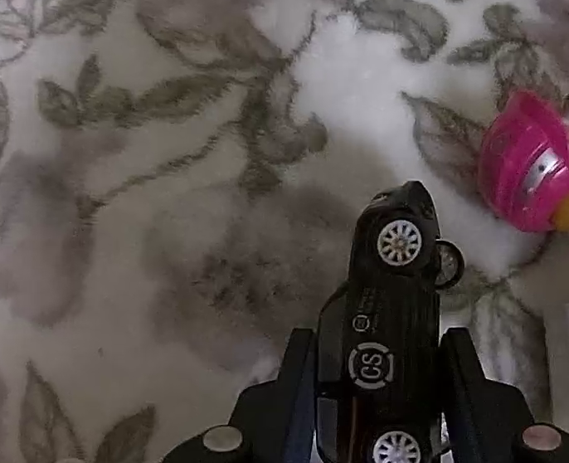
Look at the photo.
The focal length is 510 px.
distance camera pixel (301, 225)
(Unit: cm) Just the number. 15.1
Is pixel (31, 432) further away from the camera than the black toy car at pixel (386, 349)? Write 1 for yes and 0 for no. 1
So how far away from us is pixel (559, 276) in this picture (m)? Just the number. 0.135
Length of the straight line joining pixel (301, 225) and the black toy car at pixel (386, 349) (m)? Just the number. 0.058
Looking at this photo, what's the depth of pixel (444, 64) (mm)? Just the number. 157
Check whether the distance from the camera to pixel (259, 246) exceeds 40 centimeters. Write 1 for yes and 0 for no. 0
